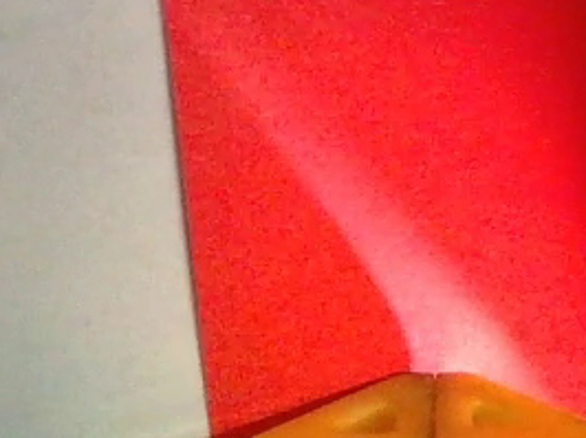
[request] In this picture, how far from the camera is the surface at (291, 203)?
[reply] About 7.4 centimetres.
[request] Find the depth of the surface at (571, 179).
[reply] About 8.9 centimetres.
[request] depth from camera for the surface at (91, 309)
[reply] About 6.9 centimetres.
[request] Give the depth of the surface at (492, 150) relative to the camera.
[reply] About 8.2 centimetres.
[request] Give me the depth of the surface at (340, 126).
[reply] About 7.3 centimetres.
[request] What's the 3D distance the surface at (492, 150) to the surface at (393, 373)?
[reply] About 2.5 centimetres.
